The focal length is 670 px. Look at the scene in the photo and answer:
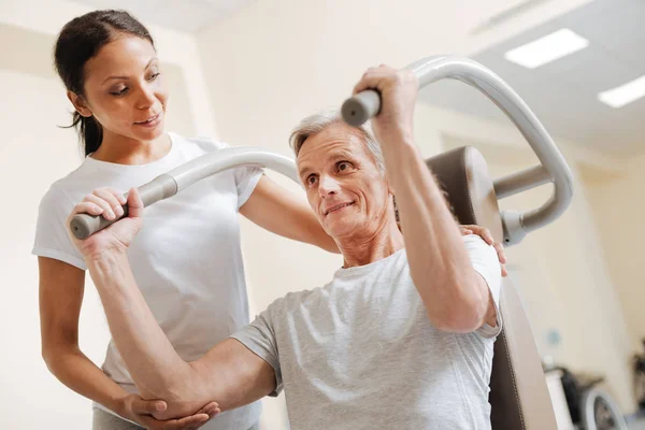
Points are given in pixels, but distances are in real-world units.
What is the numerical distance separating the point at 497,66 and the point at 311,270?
157 centimetres

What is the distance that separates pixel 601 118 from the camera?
12.3ft

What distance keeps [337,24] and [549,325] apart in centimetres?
260

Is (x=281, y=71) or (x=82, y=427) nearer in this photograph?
(x=82, y=427)

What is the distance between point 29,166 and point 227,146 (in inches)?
84.1

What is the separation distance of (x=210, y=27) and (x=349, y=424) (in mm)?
3845

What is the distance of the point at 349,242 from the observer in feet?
4.54

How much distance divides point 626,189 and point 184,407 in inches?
143

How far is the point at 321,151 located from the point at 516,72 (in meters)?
2.48

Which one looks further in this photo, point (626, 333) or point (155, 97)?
point (626, 333)

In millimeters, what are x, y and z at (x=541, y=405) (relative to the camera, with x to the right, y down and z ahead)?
(425, 371, 1297)

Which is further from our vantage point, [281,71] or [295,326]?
[281,71]

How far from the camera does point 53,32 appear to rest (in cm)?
343

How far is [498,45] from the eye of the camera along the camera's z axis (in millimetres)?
3494

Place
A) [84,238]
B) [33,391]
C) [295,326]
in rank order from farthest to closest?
[33,391] > [295,326] > [84,238]

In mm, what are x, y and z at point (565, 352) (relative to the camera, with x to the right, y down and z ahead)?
(1686, 949, 4621)

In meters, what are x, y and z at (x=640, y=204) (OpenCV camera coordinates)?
(2.03, -0.07, 4.25)

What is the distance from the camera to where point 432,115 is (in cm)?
377

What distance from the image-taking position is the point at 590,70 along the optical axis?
3.57m

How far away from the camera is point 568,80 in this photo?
3.60 meters

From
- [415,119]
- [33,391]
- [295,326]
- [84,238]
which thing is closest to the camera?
[84,238]

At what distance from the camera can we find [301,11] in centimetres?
431

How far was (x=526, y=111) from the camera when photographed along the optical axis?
4.65ft
